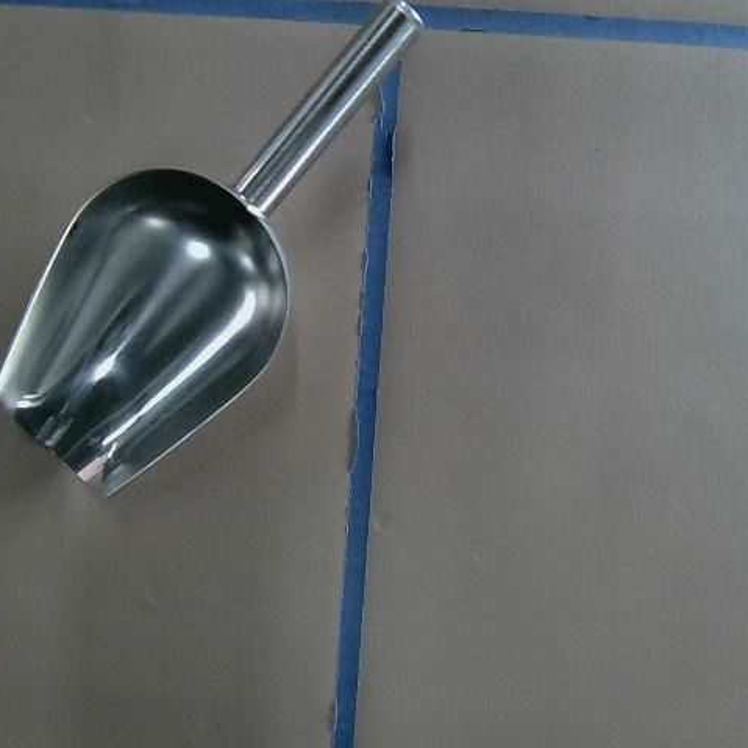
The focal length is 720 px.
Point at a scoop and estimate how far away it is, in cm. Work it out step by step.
Position in the image: (149, 317)
Edges: (28, 432), (385, 76)
Size in pixels = √((385 − 28)² + (432 − 76)²) = 504 px
Actual size ≈ 21.3 cm
Depth = focal length × actual size / size in pixels = 720 × 21.3 / 504 = 30.4 cm
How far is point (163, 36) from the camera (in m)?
0.326
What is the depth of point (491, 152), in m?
0.326
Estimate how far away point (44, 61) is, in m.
0.327
